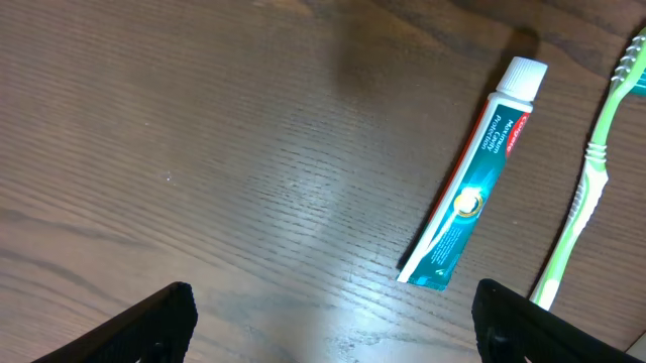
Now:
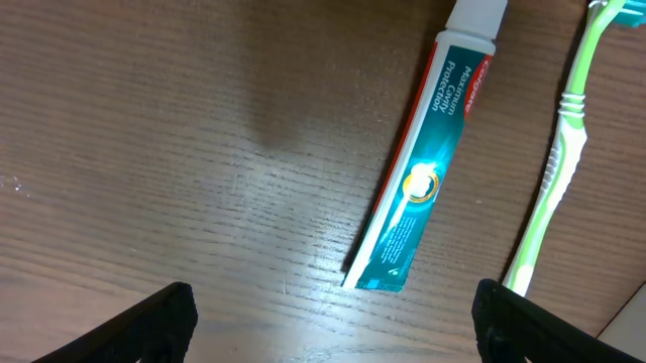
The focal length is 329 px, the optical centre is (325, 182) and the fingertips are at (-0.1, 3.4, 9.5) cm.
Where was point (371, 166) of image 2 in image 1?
[429, 186]
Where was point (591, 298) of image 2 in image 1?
[615, 320]
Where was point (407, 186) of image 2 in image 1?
[457, 203]
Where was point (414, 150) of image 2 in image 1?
[464, 177]
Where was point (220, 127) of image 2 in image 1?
[318, 147]
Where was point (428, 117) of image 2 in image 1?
[477, 153]
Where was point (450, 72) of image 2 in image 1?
[497, 122]
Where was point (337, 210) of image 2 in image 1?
[398, 218]
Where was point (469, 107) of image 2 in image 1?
[510, 148]
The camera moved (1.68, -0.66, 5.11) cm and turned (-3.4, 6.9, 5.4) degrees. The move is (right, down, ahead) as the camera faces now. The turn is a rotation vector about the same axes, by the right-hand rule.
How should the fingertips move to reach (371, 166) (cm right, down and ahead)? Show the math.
In image 1: (429, 186)
Lens distortion: small
Corrected for the turn = (429, 186) rotated by (3.4, -6.9, -5.4) degrees = (386, 159)
Parallax in x = 386 − 371 = 15 px
Pixels from centre = 386 − 325 = 61 px
Depth = (focal length × move right − pixels from centre × move ahead) ÷ parallax = (329 × 1.68 − 61 × 5.11) ÷ 15 = (552.72 − 311.71) ÷ 15 = 241.01 ÷ 15 = 16.1 cm
Right of the camera = (x − centre x) × depth ÷ focal length = (371 − 325) × 16.1 ÷ 329 = 2.3 cm
Down from the camera = (y − centre y) × depth ÷ focal length = (166 − 182) × 16.1 ÷ 329 = -0.8 cm
From the fingertips = (right, down, depth) − fingertips = (2.3, -0.8, 16.1) − (-0.1, 3.4, 9.5) = (2.4, -4.2, 6.6) cm
Between the fingers? no
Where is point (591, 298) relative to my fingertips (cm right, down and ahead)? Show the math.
In image 1: (615, 320)
Lens distortion: small
Corrected for the turn = (615, 320) rotated by (3.4, -6.9, -5.4) degrees = (556, 263)
Parallax in x = 556 − 591 = -35 px
Pixels from centre = 556 − 325 = 231 px
Depth = (focal length × move right − pixels from centre × move ahead) ÷ parallax = (329 × 1.68 − 231 × 5.11) ÷ (-35) = (552.72 − 1180.41) ÷ (-35) = -627.69 ÷ (-35) = 17.9 cm
Right of the camera ≈ 14.7 cm
Down from the camera ≈ 6.5 cm
From the fingertips = (right, down, depth) − fingertips = (14.7, 6.5, 17.9) − (-0.1, 3.4, 9.5) = (14.8, 3.1, 8.4) cm
Between the fingers? no
